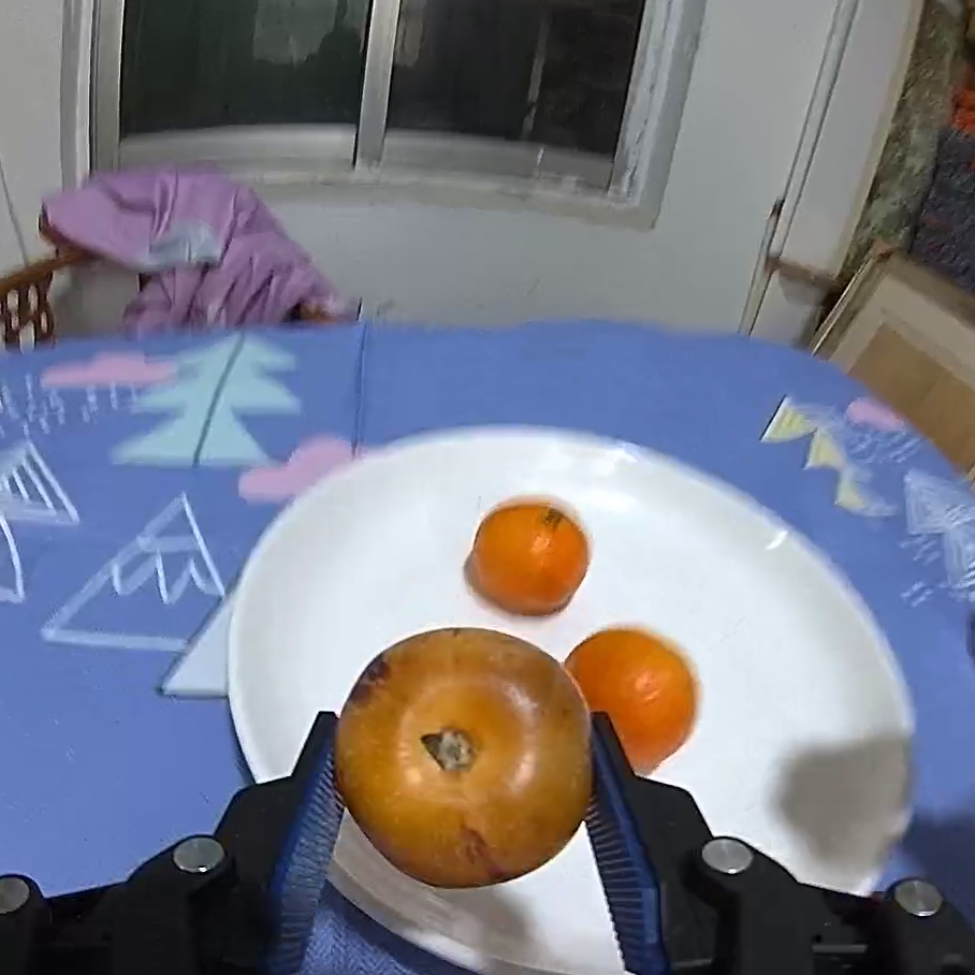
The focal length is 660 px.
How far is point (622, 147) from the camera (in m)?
1.17
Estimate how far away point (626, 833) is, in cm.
8.5
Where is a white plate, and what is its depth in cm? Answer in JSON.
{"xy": [801, 740], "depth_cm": 23.3}
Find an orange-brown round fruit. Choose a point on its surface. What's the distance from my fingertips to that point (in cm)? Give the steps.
Where the fingertips would meet: at (459, 740), depth ≈ 13.1 cm
Orange-brown round fruit: at (461, 750), depth ≈ 9.7 cm
Forward = object depth - fingertip depth = 9.7 - 13.1 = -3.4 cm
Right of the fingertips ≈ 0.0 cm
Down from the fingertips ≈ -0.8 cm
Distance = sqrt(forward^2 + right^2 + down^2) = sqrt((-3.4)^2 + 0.0^2 + (-0.8)^2) = 3.5 cm
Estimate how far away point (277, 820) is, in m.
0.09
